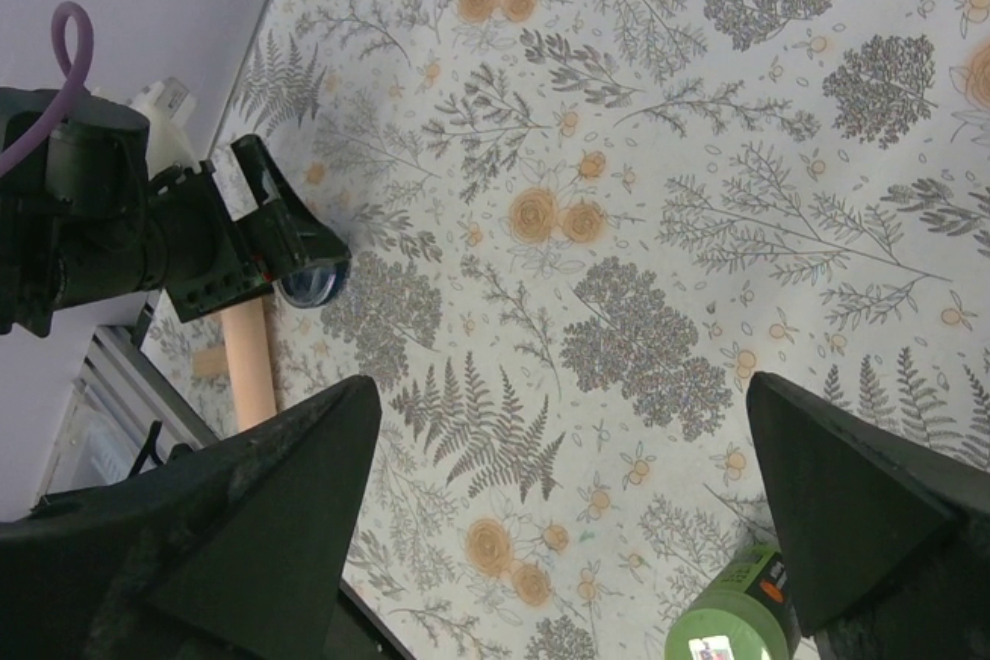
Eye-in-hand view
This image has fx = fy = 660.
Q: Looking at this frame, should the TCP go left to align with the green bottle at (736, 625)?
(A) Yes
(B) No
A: (B)
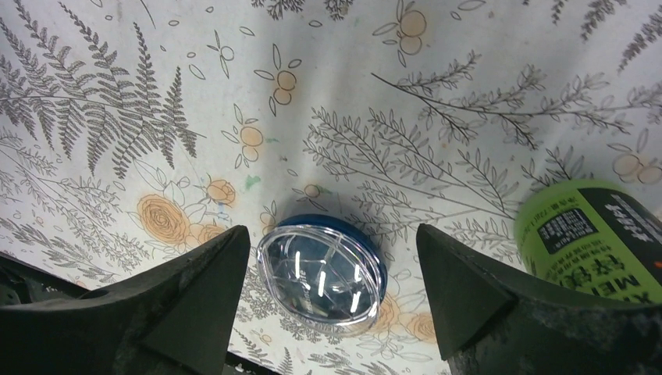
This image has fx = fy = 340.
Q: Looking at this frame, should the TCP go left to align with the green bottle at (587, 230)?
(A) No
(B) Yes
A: (A)
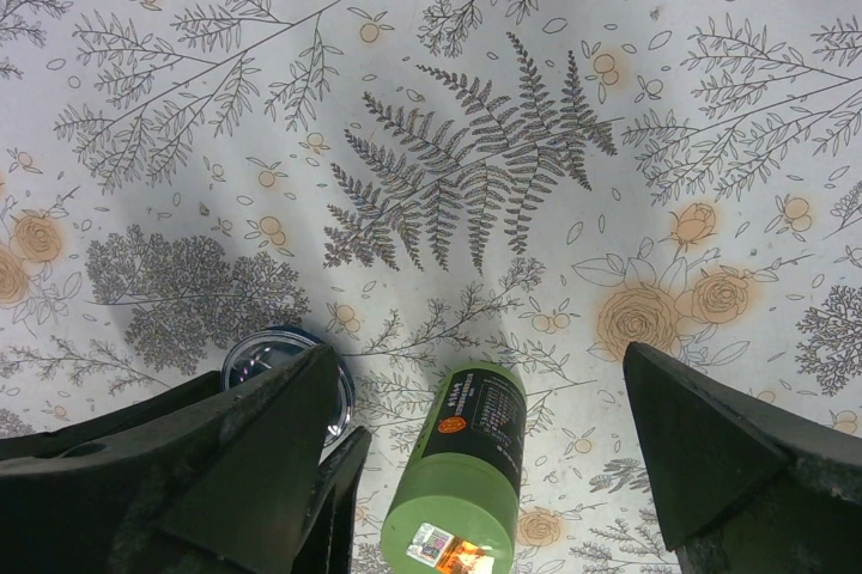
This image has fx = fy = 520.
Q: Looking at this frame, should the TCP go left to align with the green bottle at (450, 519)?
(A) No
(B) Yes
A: (B)
